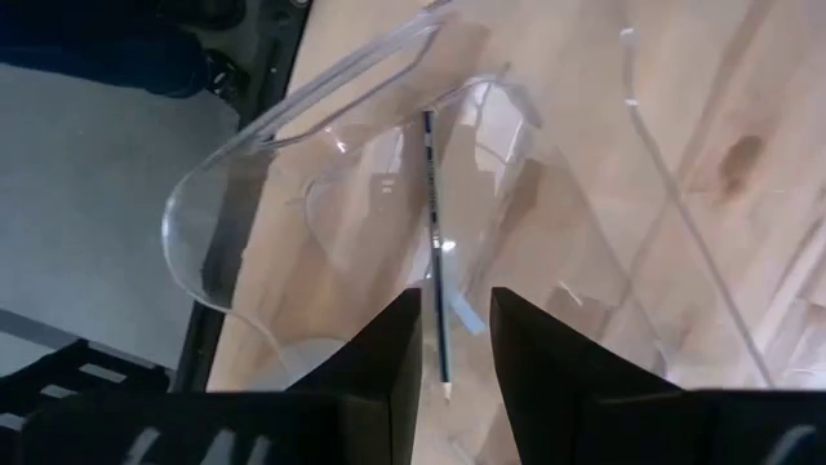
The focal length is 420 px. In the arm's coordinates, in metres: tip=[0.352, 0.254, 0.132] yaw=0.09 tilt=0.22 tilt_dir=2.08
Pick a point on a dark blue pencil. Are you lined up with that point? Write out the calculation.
Dark blue pencil: pixel (435, 246)
Spot straight below the gripper: (460, 227)
Error right in the picture: about -0.015 m
Error up in the picture: about -0.012 m
Picture right, in the arm's axes = (cos(yaw), sin(yaw)) = (cos(0.09), sin(0.09)) = (0.996, 0.090)
Picture up, in the arm's axes = (-sin(yaw), cos(yaw)) = (-0.090, 0.996)
Move = error right * picture right + error up * picture up = -0.015 * (0.996, 0.090) + (-0.012) * (-0.090, 0.996) = (-0.014, -0.013) m
Target = tip + move = (0.352, 0.254) + (-0.014, -0.013) = (0.338, 0.241) m
Length of the move = sqrt((-0.014)^2 + (-0.013)^2) = 0.019 m
Lined up (within 0.02 m)? 0.019 < 0.02, so yes
